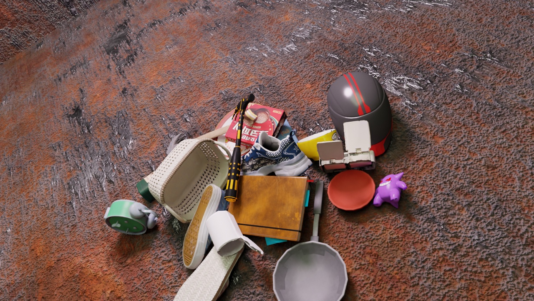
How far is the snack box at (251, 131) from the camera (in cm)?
119.3
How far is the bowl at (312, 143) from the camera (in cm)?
109.3
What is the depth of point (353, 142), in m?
0.95
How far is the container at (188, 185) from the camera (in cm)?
113.9
